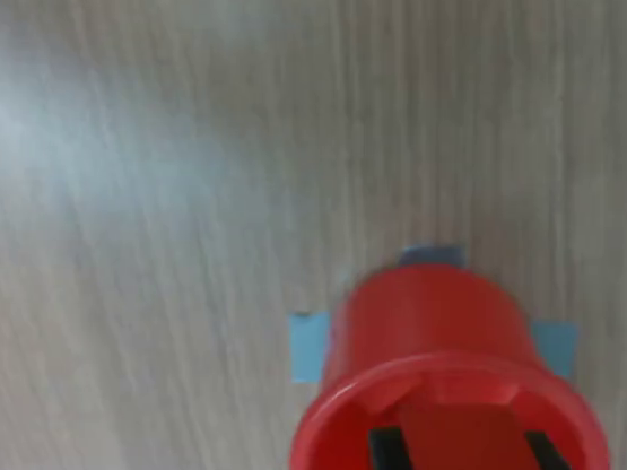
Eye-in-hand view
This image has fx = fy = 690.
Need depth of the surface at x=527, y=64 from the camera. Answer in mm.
227
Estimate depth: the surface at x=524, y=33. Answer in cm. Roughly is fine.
22
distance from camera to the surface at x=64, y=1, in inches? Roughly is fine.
9
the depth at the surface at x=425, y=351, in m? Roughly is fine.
0.20
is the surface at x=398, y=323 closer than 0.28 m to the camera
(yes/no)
yes
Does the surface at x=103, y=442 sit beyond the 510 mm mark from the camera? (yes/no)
no
